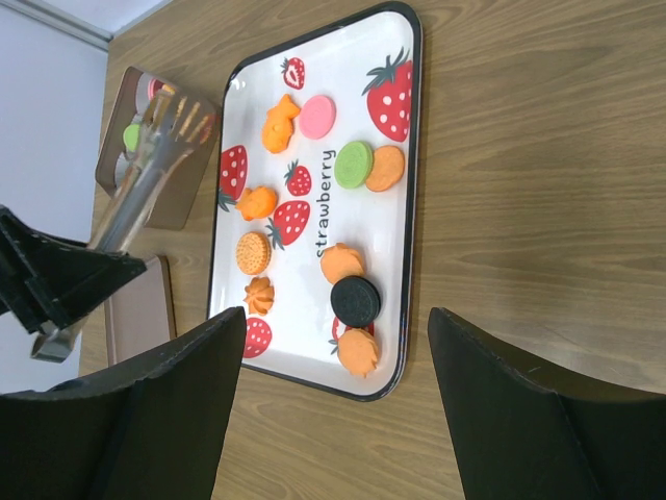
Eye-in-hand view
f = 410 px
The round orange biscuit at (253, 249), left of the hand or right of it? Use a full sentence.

For alignment with the round orange biscuit at (253, 249), the direction of travel is left.

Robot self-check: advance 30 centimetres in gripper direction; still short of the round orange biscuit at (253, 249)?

no

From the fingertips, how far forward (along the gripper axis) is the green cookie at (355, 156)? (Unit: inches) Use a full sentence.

Looking down the gripper's axis, the fingertips are behind the green cookie at (355, 156) by 8.8 inches.

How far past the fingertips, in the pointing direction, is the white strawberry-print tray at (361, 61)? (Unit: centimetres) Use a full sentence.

Along where the gripper points, the separation between its tips and the white strawberry-print tray at (361, 61) is 30.9 centimetres.

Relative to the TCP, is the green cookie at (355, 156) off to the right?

yes

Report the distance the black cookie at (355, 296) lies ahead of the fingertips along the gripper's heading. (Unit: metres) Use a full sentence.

Counting only the direction the gripper points, the black cookie at (355, 296) is ahead of the jaw tips by 0.111 metres.

